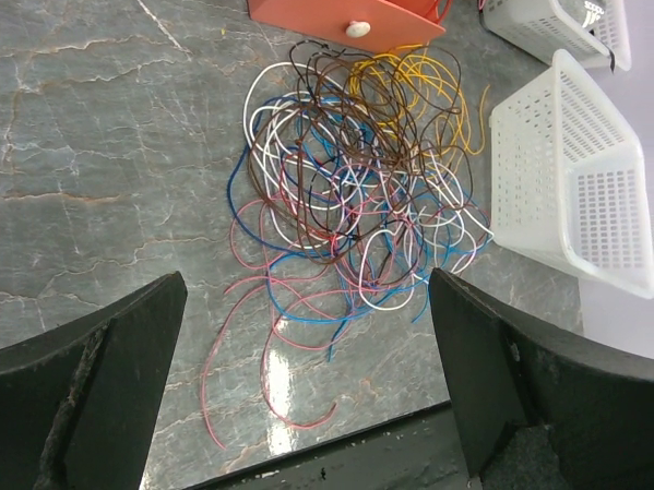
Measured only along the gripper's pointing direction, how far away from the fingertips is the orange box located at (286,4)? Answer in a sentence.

Looking down the gripper's axis, the fingertips are behind the orange box by 10.4 inches.

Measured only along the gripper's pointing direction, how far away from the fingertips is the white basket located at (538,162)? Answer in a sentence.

Looking down the gripper's axis, the fingertips are behind the white basket located at (538,162) by 11.3 inches.

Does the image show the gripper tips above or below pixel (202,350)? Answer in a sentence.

The gripper tips appear above pixel (202,350) in the image.

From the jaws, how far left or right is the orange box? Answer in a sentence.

Taken left-right from the claw, the orange box is located 0.7 inches to the left.

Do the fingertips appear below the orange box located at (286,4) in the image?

Yes.

